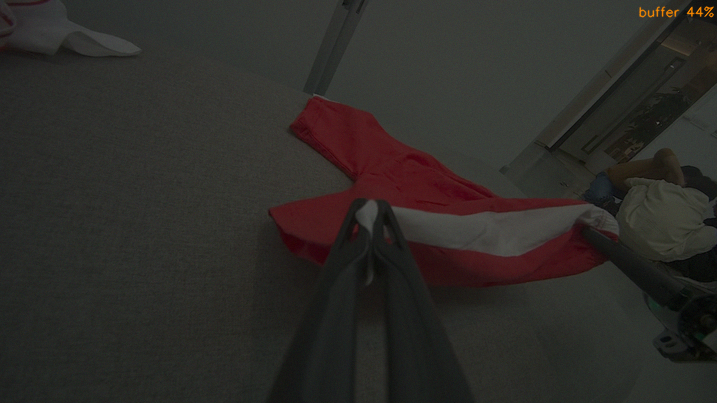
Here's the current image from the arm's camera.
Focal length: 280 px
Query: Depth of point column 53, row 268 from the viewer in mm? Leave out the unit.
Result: 125
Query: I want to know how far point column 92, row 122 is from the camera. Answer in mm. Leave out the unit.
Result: 184
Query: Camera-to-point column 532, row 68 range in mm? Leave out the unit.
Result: 888
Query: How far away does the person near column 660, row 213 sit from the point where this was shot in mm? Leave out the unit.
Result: 1712
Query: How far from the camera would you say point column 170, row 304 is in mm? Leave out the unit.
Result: 142
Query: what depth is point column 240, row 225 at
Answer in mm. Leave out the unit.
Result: 189
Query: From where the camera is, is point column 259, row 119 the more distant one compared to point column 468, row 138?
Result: No
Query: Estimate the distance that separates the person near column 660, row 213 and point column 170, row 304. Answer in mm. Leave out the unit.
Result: 2567
